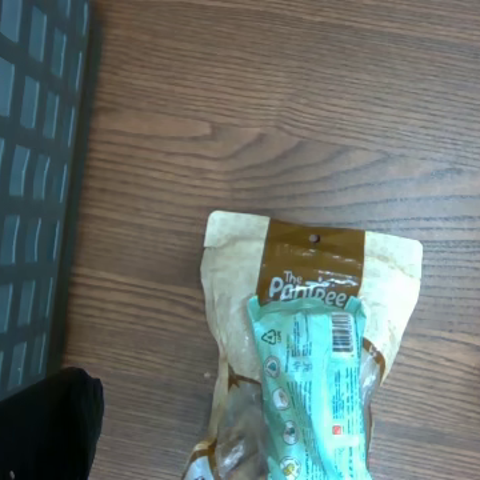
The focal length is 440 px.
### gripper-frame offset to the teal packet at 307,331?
right 0.2 centimeters, down 9.5 centimeters, forward 14.4 centimeters

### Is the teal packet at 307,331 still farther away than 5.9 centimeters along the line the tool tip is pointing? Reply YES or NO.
YES

